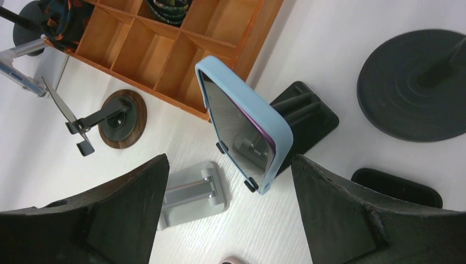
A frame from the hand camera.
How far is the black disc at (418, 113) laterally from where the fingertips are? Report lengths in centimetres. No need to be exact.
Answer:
That's 18 centimetres right.
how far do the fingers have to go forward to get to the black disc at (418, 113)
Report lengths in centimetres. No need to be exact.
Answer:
About 7 centimetres, forward only.
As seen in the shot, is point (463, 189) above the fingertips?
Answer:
No.
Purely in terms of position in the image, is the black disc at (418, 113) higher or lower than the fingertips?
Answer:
In the image, the black disc at (418, 113) appears higher than the fingertips.
